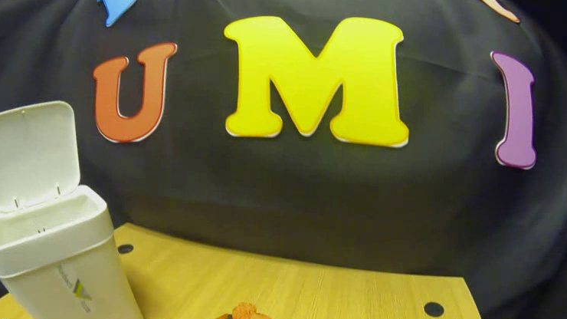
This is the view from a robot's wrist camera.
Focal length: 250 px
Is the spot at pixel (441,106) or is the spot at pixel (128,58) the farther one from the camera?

spot at pixel (128,58)

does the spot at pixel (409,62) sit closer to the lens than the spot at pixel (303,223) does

Yep

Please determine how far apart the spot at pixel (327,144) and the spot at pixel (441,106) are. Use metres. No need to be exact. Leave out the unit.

0.27

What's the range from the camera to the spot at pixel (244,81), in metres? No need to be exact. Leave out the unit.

0.49

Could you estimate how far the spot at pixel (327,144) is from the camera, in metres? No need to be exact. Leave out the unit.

0.48

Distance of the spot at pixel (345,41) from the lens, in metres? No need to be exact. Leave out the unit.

0.44

